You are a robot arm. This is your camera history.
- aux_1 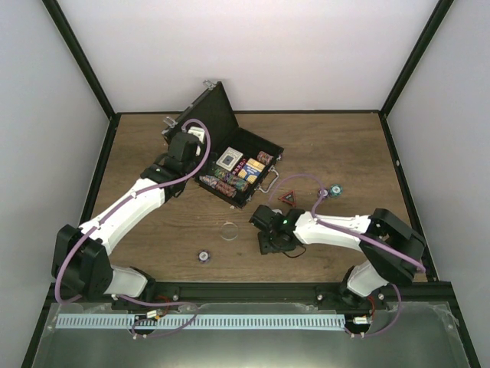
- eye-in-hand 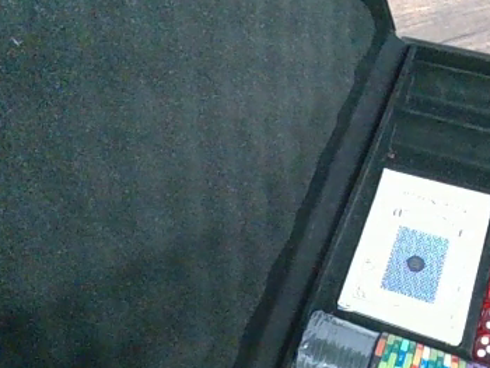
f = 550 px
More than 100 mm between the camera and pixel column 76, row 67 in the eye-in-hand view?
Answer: Yes
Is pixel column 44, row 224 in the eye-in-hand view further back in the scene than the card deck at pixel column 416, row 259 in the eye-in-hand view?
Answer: No
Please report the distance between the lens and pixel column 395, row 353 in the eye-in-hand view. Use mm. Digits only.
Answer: 246
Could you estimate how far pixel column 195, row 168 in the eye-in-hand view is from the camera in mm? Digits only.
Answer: 227
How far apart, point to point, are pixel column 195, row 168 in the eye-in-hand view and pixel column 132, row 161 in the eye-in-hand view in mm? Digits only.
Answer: 34
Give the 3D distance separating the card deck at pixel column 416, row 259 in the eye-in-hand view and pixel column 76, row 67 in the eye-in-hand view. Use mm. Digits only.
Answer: 196
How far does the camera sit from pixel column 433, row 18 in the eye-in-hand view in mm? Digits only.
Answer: 423
